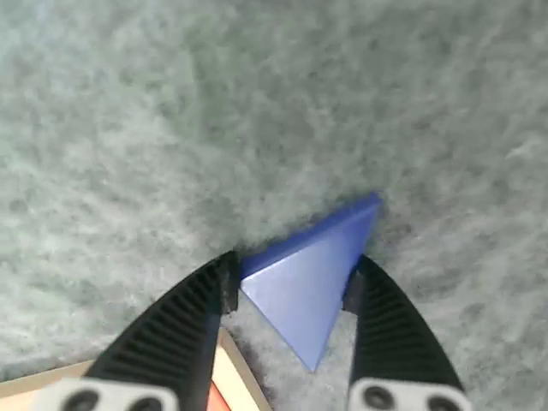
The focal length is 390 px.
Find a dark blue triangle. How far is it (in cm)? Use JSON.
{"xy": [304, 290], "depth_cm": 11.2}
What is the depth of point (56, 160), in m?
0.107
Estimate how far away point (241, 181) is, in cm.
10.9
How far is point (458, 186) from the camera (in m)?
0.107
